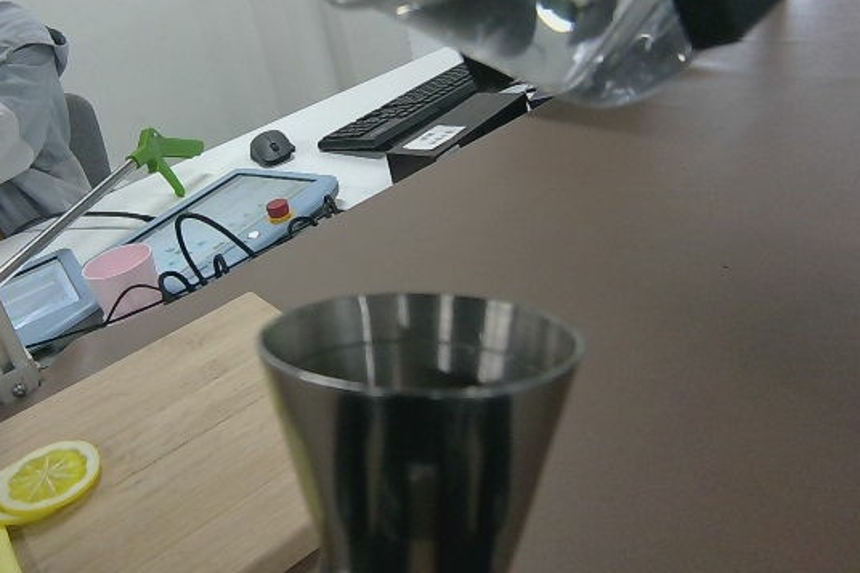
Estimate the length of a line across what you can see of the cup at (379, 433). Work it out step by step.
True span: about 4.2 cm
Endpoints: (284, 433), (551, 433)
Apparent span = 551 - 284 = 267 px
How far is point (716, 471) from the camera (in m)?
0.355
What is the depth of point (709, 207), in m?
0.578
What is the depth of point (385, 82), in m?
1.528
